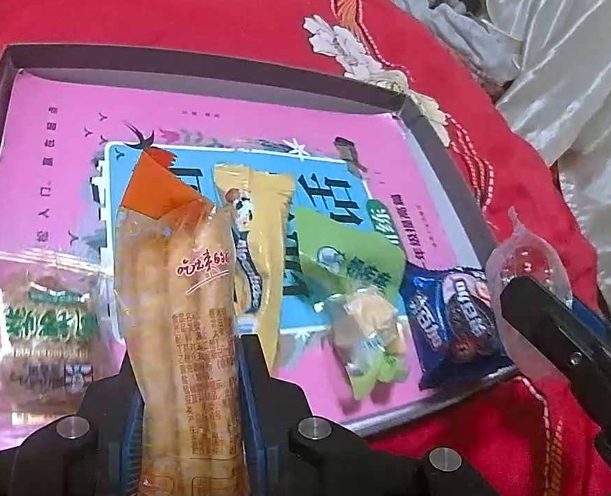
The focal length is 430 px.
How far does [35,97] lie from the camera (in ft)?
0.64

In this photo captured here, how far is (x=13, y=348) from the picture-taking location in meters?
0.11

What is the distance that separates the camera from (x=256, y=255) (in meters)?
0.18

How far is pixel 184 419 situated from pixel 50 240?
0.13 metres

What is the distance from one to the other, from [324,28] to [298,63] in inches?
4.17

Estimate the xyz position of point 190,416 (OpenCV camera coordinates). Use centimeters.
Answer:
(-2.3, 3.6, 8.4)

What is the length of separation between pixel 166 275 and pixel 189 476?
0.05m

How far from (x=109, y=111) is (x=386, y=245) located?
6.95 inches

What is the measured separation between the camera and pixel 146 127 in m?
0.23

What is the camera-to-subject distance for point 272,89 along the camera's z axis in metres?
0.29

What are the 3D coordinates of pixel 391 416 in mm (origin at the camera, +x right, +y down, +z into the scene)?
(42, 76, 184)

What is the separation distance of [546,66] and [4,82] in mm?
1560

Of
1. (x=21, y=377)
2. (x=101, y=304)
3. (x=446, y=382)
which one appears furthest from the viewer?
(x=446, y=382)

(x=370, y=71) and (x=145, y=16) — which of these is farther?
(x=370, y=71)

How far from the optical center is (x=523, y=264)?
15.3 centimetres

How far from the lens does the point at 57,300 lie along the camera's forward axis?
0.13m

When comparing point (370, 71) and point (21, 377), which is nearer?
point (21, 377)

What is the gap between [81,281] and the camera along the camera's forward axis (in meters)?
0.14

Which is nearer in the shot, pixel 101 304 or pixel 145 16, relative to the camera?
pixel 101 304

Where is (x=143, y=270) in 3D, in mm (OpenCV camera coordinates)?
(-34, 5, 87)

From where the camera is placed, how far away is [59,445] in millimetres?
65

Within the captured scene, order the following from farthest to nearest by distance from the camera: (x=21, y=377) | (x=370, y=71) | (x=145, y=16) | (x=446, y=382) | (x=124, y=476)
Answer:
(x=370, y=71)
(x=145, y=16)
(x=446, y=382)
(x=21, y=377)
(x=124, y=476)

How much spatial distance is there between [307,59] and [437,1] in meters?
1.37
